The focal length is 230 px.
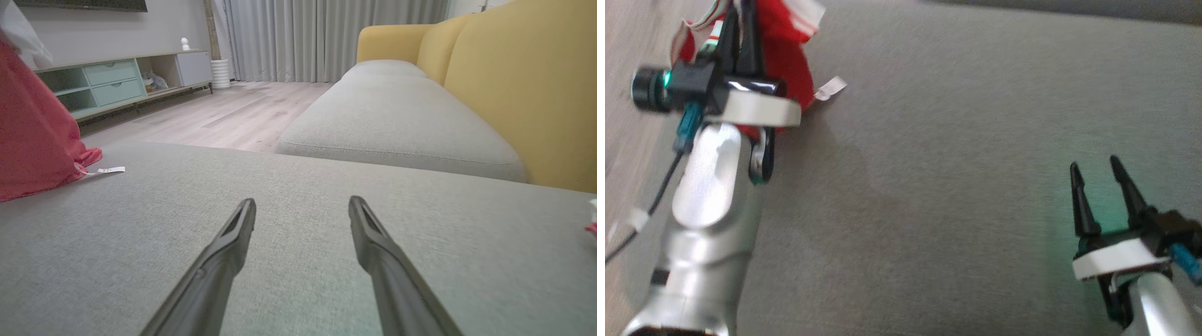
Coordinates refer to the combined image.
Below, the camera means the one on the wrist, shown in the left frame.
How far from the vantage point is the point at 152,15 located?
2.341 meters

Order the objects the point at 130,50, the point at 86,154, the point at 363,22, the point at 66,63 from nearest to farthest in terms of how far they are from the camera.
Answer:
the point at 86,154, the point at 66,63, the point at 130,50, the point at 363,22

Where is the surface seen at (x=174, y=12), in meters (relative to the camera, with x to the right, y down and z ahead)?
(-1.433, -2.012, 2.581)

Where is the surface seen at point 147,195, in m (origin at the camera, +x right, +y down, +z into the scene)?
(-0.186, 0.011, 0.281)

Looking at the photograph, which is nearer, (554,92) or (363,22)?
(554,92)

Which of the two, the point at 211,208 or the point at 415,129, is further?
the point at 415,129

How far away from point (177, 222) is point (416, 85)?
44.31 inches

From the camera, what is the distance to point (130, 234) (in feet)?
0.730

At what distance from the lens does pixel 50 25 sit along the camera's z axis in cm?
158.3

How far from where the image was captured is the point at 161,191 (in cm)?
28.8

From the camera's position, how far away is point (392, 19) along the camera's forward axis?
2.868m

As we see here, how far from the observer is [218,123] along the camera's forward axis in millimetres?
1845

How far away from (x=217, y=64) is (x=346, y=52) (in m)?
1.769

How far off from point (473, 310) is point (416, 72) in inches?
66.91

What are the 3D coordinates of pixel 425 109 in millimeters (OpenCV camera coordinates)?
(355, -218, 642)

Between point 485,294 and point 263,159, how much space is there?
31.5 centimetres

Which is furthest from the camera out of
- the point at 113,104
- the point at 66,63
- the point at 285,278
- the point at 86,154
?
the point at 113,104

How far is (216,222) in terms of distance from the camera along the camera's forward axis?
9.02 inches

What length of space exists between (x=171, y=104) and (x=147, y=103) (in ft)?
1.101

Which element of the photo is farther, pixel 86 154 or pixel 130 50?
pixel 130 50

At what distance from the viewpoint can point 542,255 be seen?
185 mm

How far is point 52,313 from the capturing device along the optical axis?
159mm

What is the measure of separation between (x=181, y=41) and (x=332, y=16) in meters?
1.937
